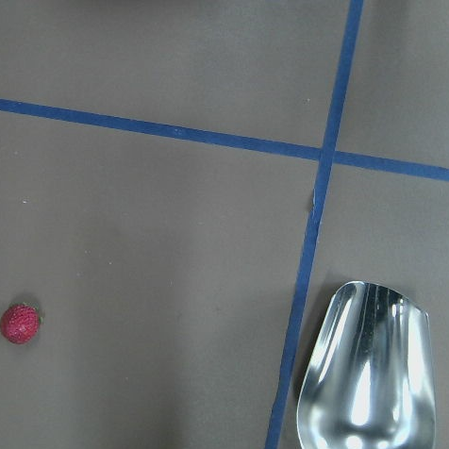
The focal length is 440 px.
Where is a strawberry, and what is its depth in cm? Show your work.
Position in the image: (20, 321)
Endpoints: (10, 341), (28, 306)
Apparent span = sqrt((28 - 10)^2 + (341 - 306)^2) = 39 px
Physical span: about 3.1 cm
Distance = focal length * physical span / apparent span = 440 * 3.1 / 39 = 35.0 cm
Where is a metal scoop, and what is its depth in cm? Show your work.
Position in the image: (365, 401)
Endpoints: (308, 366), (431, 366)
Apparent span = 431 - 308 = 123 px
Physical span: about 9.0 cm
Distance = focal length * physical span / apparent span = 440 * 9.0 / 123 = 32.2 cm
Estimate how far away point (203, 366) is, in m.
0.360
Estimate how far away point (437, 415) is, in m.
0.341
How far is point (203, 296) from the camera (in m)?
0.359
